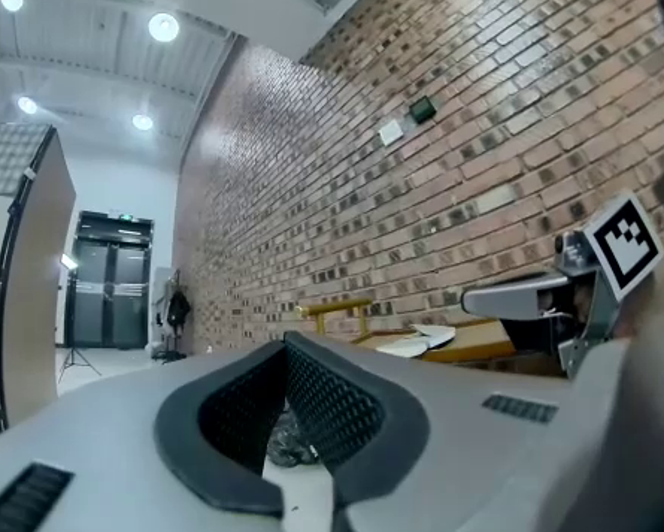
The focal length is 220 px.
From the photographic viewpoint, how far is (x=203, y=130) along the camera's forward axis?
338.9cm

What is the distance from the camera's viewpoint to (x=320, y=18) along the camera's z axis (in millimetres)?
979

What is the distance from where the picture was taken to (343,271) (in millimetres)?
1044

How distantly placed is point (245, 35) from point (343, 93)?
0.89 metres

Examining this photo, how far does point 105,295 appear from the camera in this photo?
363.3 cm

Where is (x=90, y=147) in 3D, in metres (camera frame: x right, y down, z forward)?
(-6.287, -2.942, 3.253)

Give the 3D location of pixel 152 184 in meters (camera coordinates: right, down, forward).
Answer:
(-4.821, -2.104, 4.609)

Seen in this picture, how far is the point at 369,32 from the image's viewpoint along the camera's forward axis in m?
0.85

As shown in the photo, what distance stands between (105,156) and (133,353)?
5.18 meters

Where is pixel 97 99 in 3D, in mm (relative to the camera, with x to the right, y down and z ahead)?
(-5684, -4000, 2689)

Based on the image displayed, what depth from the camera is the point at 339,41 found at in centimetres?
100.2

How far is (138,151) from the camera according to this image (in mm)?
4289

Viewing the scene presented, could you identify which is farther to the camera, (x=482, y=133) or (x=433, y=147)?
(x=433, y=147)

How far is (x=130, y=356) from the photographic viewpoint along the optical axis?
325.8 cm

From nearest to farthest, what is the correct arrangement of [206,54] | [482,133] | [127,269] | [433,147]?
[482,133] < [433,147] < [206,54] < [127,269]

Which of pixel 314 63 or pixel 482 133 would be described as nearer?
pixel 482 133

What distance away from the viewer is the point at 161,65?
2798mm

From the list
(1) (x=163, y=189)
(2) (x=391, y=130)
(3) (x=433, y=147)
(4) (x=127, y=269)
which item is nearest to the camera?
(3) (x=433, y=147)

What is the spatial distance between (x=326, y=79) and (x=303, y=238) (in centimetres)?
99.5

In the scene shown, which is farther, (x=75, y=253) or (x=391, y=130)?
(x=75, y=253)

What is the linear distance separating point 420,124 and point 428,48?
0.37 metres

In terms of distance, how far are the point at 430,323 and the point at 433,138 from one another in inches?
25.66

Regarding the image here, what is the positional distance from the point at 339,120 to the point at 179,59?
17.010 feet
